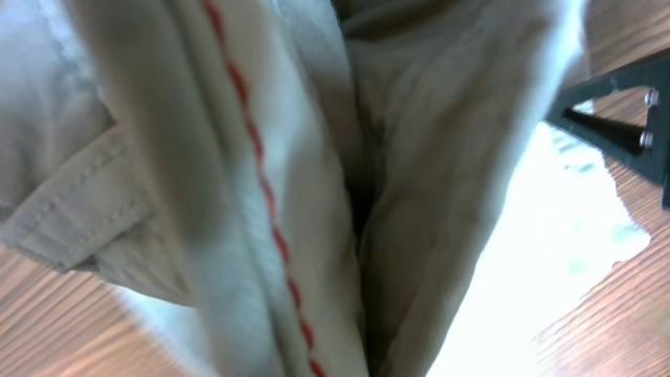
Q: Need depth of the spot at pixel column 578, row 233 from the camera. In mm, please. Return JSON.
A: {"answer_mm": 248}
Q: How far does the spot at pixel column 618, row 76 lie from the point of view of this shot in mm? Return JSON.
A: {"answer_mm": 171}
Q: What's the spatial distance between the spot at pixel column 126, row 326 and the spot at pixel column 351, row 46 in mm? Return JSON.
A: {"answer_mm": 230}
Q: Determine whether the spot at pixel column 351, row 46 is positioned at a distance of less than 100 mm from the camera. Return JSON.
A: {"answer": false}
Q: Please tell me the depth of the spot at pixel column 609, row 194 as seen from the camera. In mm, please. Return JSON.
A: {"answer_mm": 252}
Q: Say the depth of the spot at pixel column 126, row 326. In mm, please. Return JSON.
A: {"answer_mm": 226}
